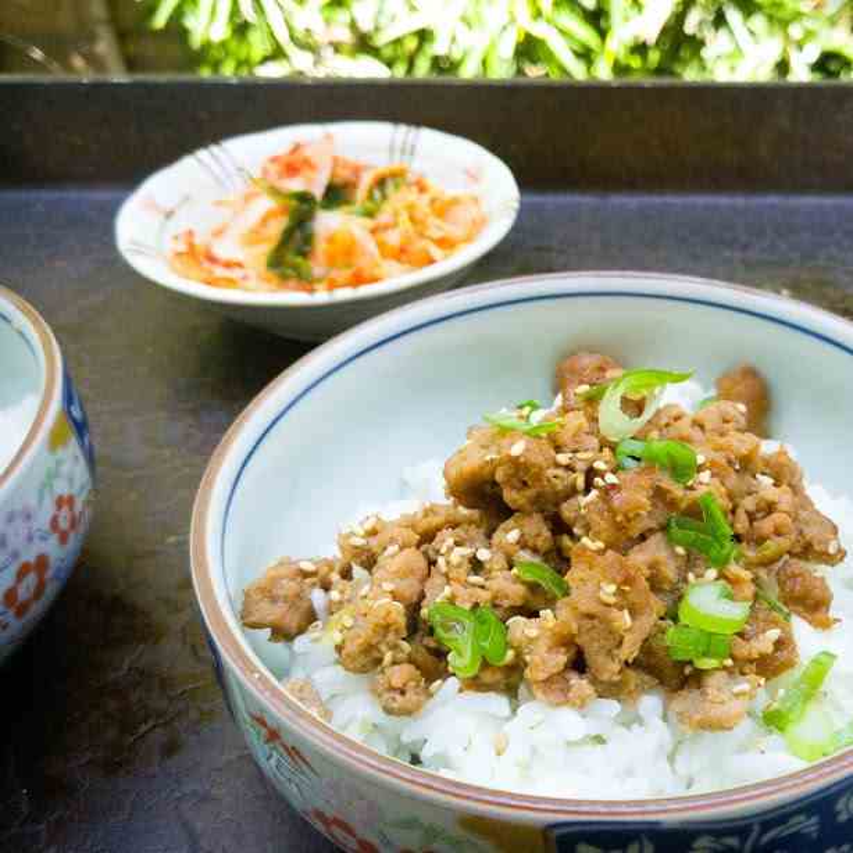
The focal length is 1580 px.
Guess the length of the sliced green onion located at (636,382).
2.2 cm
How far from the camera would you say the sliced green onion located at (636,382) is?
29.5 cm
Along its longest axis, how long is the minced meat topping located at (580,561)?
10.7 cm
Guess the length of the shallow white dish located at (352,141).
11.5 cm
